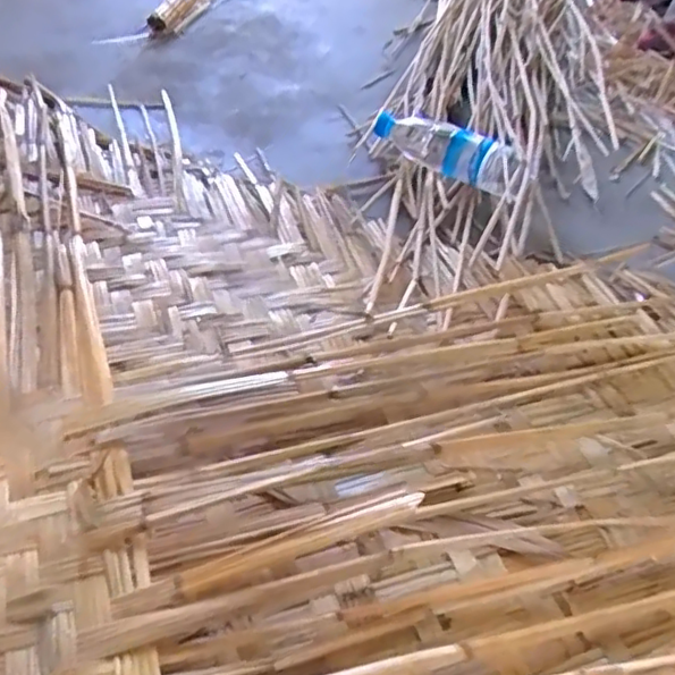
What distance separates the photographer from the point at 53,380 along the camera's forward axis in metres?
0.625

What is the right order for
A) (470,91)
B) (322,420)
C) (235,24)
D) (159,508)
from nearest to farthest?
1. (159,508)
2. (322,420)
3. (470,91)
4. (235,24)

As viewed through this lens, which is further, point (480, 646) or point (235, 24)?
point (235, 24)

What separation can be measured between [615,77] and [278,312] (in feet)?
2.932

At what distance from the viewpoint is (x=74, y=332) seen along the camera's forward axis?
66.3 centimetres

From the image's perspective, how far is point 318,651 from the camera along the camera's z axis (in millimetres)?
475

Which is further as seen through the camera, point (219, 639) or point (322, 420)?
point (322, 420)

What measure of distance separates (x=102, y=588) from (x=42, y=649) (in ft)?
0.167

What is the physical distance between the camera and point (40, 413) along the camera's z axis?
597mm

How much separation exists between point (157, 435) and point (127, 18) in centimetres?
117.8

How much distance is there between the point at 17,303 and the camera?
27.41 inches

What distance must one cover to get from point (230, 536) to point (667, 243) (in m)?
0.662

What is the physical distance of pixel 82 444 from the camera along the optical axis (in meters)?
0.572

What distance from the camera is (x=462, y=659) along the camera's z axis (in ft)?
1.546

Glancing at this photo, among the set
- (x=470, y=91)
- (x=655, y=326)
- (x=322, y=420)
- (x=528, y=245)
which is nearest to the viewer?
(x=322, y=420)

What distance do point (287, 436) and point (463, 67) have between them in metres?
0.925

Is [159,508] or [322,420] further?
[322,420]

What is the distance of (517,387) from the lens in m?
0.655

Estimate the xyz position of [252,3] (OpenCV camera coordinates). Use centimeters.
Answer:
(-19.1, -74.7, 157.2)

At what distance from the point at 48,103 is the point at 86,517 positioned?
70.6 cm

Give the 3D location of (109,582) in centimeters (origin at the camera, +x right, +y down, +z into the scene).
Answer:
(-16.0, 17.2, 49.7)

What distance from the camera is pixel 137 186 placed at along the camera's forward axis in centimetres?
87.3

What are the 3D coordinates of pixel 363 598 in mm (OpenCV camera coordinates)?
(18, 185, 504)
